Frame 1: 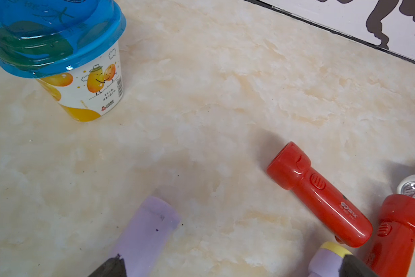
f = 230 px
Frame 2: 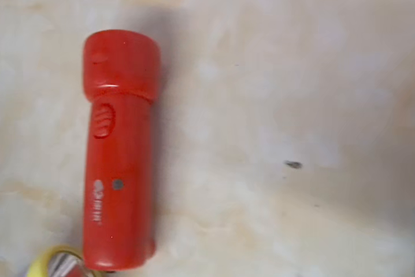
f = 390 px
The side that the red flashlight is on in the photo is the left.
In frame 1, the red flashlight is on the right.
